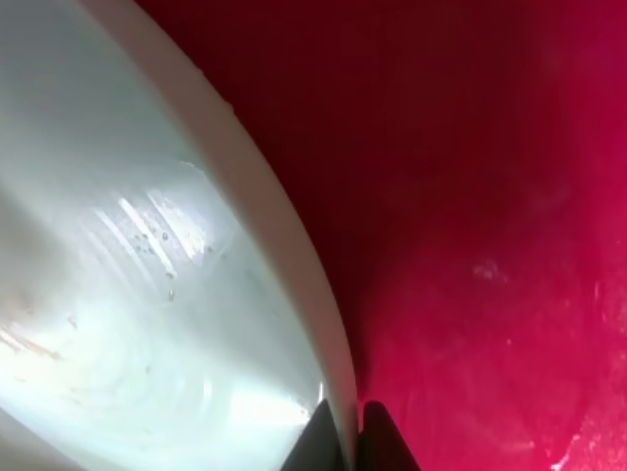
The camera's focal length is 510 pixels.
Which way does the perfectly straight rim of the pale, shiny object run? The rim is curved, not straight.
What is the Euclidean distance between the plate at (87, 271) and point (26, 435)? About 93 millimeters
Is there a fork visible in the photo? No, there is no fork.
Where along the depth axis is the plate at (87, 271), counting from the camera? About 123 millimeters
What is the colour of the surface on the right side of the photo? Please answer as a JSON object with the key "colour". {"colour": "red"}
